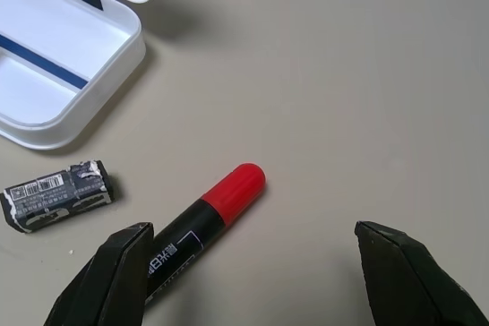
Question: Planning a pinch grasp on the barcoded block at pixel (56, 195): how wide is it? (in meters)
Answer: 0.020m

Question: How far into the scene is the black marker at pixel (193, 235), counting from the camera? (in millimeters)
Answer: Approximately 149mm.

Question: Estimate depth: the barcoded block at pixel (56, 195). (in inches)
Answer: Somewhere near 5.8in.

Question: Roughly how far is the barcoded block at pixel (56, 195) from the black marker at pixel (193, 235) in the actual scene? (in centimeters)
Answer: 5.9cm

